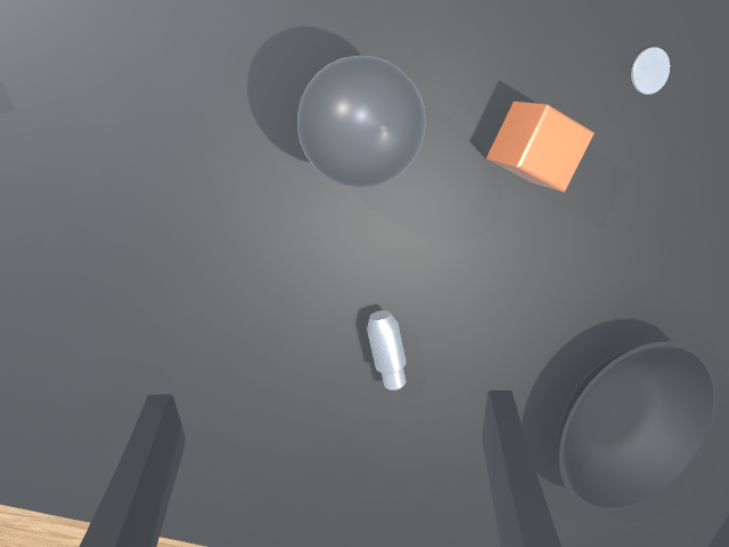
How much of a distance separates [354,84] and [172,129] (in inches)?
3.45

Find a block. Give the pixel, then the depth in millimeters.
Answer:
[540,145], 304 millimeters

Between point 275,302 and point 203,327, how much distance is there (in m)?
0.038

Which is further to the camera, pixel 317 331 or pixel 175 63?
pixel 317 331

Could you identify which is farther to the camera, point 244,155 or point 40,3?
point 244,155

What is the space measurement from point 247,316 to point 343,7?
0.509 feet

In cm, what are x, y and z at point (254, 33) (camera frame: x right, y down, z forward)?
(-4.9, -10.7, 27.7)

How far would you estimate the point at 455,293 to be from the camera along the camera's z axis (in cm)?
35.2

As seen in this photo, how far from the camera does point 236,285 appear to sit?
310 mm

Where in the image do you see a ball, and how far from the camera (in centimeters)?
[361, 121], 24.8 centimeters

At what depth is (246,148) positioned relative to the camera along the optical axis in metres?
0.291

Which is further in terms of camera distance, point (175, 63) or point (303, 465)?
point (303, 465)

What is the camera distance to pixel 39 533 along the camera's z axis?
3.661 feet

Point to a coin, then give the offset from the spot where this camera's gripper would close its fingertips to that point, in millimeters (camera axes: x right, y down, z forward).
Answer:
(650, 71), offset (167, -144, 210)

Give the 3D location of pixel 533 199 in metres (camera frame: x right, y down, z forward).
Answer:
(0.095, -0.041, 0.350)

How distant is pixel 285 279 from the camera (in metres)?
0.317

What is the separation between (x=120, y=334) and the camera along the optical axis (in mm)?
298

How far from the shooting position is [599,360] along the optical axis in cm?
40.3

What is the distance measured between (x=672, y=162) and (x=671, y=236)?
0.047 m

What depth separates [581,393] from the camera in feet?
1.201

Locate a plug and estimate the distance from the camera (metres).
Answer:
[387,349], 0.329 metres
